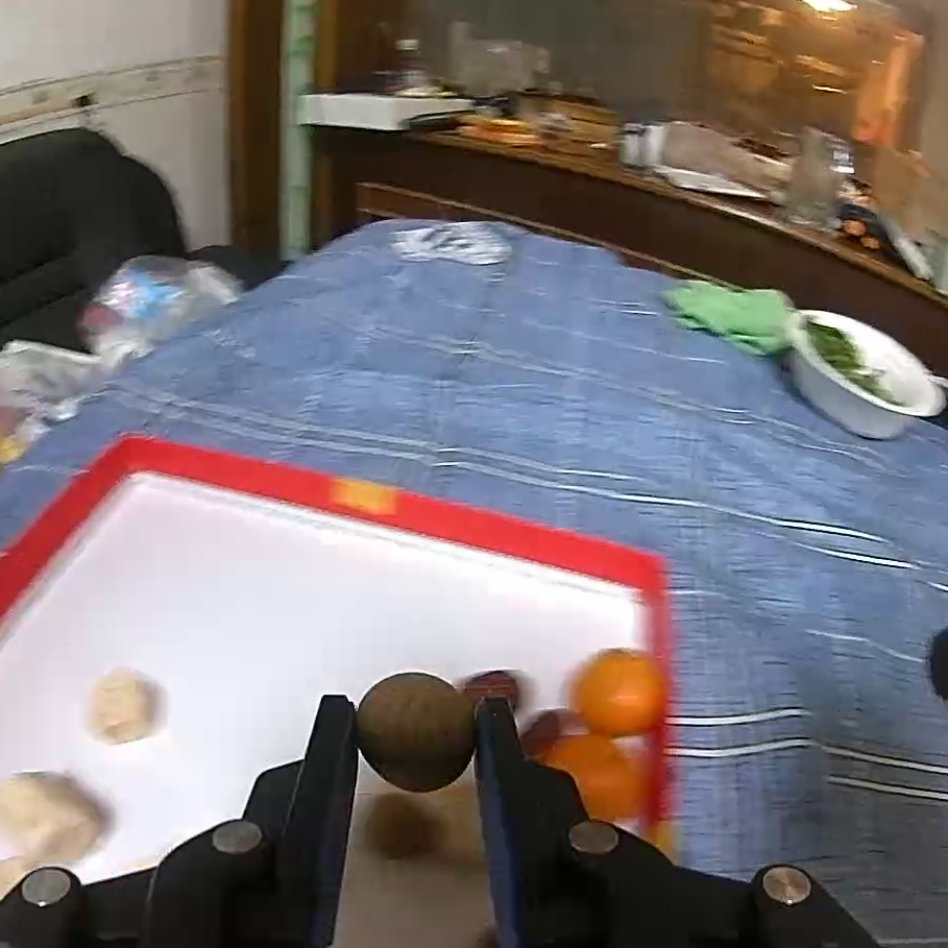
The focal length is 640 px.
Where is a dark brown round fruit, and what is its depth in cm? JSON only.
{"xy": [415, 746], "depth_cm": 10.5}
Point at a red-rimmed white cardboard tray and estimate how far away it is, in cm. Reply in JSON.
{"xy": [235, 596], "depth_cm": 24.6}
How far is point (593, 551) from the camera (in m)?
0.255
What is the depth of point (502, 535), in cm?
26.3
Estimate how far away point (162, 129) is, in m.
1.127
